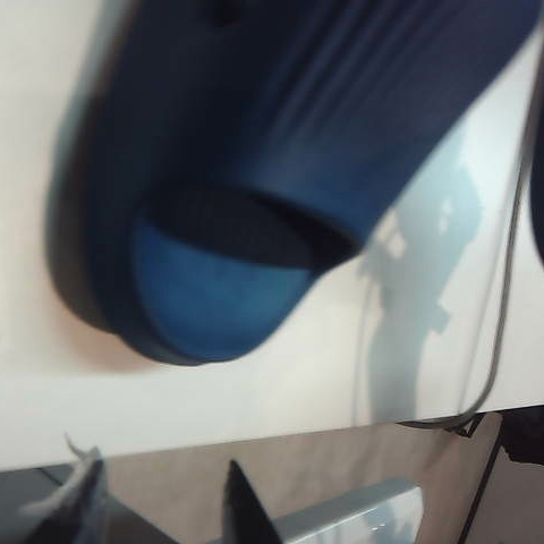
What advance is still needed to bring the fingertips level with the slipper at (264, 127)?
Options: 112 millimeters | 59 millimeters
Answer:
59 millimeters
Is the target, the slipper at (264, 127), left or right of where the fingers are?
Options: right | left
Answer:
right
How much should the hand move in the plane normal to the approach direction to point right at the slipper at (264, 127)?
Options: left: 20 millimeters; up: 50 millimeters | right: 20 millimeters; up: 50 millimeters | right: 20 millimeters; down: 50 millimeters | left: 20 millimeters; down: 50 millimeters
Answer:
right: 20 millimeters; up: 50 millimeters
